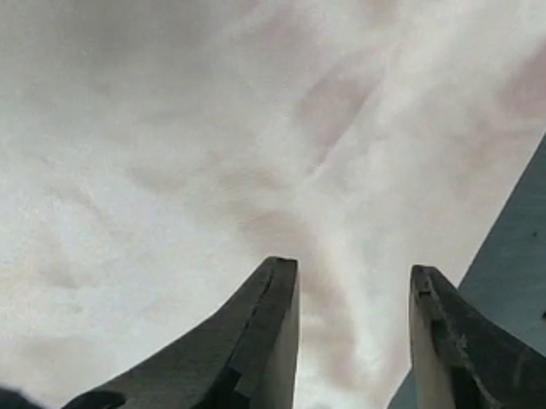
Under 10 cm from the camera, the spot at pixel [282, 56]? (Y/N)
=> N
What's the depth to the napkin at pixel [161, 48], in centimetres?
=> Looks like 17.5 cm.
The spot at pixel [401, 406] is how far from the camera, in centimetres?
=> Depth: 35.9 cm.
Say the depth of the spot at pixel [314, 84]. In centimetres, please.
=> I'd say 20.4 cm.
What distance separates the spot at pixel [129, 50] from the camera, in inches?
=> About 6.7 in.
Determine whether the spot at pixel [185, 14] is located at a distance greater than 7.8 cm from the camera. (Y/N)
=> Y
